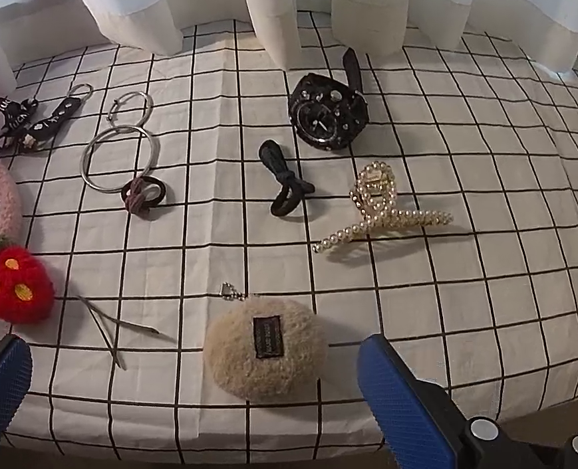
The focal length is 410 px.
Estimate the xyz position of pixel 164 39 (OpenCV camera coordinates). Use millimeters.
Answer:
(-124, -210, 389)

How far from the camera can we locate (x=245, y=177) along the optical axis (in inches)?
13.06

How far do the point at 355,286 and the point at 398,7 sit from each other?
0.914 ft

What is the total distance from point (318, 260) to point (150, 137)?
184 millimetres

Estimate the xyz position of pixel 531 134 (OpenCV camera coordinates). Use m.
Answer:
(0.262, -0.101, 0.370)

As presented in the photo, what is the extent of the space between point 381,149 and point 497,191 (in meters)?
0.114

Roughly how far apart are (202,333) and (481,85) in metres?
0.385

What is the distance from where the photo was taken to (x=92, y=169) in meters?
0.334

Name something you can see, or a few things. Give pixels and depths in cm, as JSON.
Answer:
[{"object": "strawberry headband", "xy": [17, 287], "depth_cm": 24.5}, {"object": "black watch", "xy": [328, 111], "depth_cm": 31.4}, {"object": "table", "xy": [525, 314], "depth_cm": 28.5}, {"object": "fluffy cream pouch", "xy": [265, 357], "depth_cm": 22.8}]

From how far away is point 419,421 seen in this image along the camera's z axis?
8.2 centimetres

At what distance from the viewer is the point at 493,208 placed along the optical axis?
1.073 feet

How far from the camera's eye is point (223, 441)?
0.798 feet

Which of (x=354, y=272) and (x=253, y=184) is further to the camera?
(x=253, y=184)

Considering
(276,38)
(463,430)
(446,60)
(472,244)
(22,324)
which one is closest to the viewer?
(463,430)

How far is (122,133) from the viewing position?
0.354 m

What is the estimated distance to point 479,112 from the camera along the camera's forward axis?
379 millimetres

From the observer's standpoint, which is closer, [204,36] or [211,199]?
[211,199]

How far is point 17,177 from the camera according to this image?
1.080 feet
